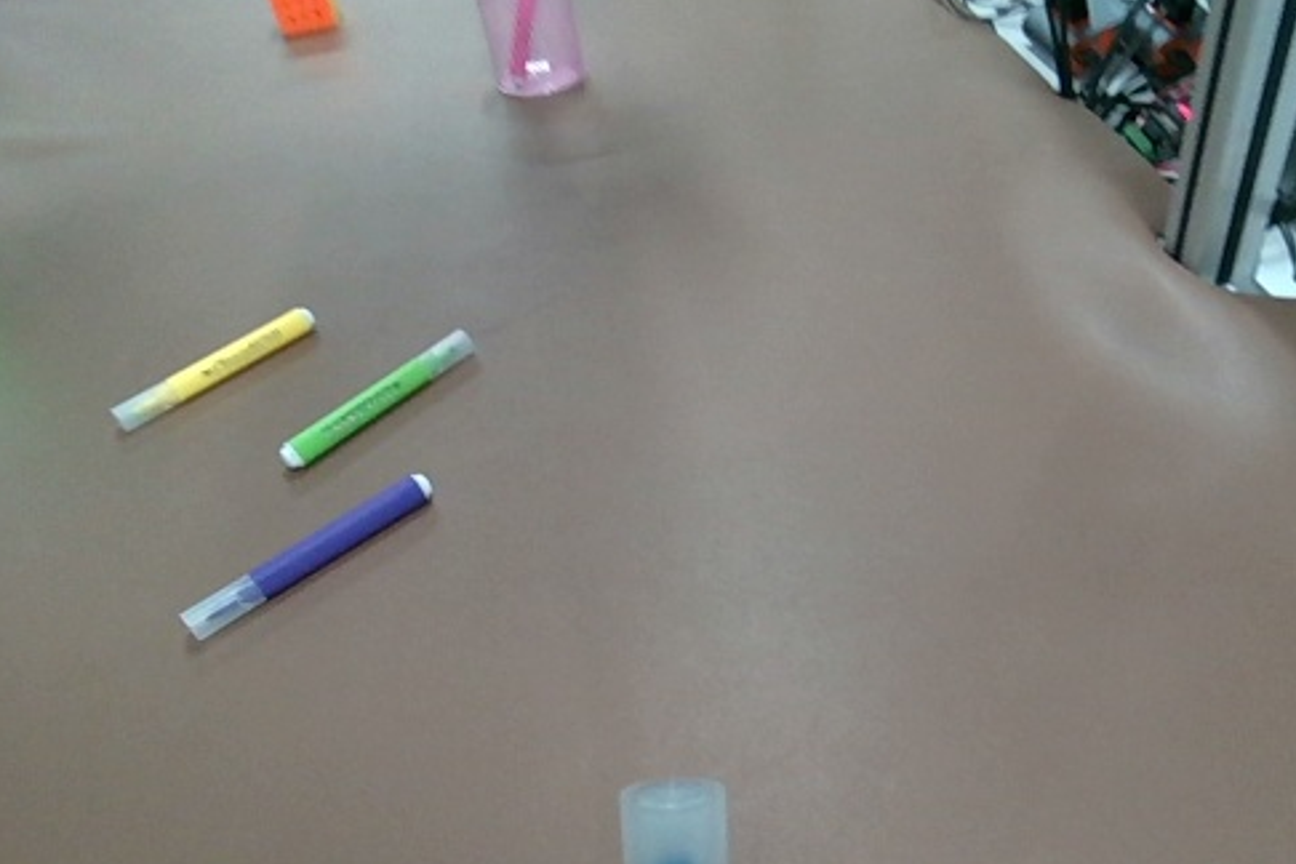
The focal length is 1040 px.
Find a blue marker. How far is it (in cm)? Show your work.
Position in the image: (401, 500)
Endpoints: (187, 628), (430, 483)
Apparent size = sqrt((430 - 187)**2 + (628 - 483)**2) = 283 px
True size ~ 13.1 cm
Distance from the camera = focal length * true size / apparent size = 1040 * 13.1 / 283 = 48.1 cm
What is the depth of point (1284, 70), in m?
0.498
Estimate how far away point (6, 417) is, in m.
0.633
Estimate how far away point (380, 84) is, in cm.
97.2
